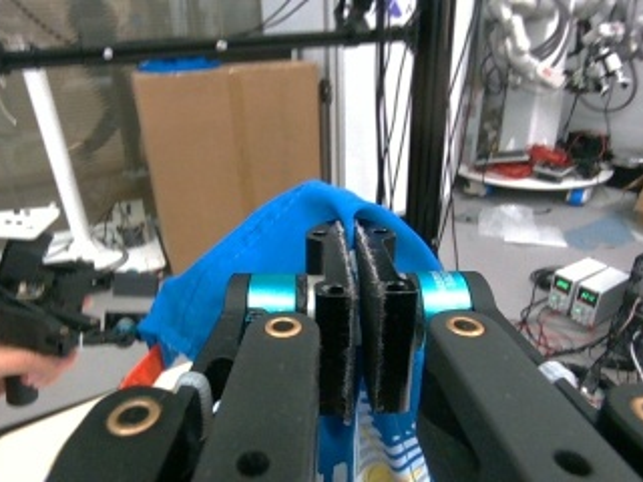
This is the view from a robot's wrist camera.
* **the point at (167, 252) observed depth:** 1.9 metres.
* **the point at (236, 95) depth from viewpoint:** 1.7 metres.
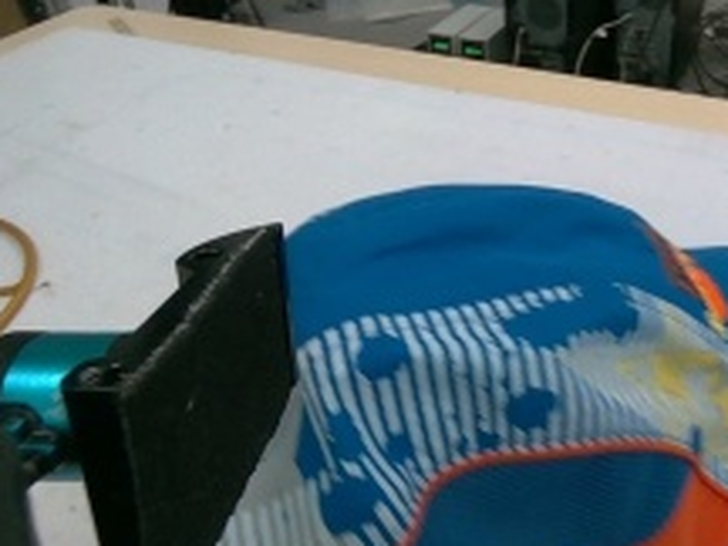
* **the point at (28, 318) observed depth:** 0.4 metres.
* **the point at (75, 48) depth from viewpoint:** 0.6 metres.
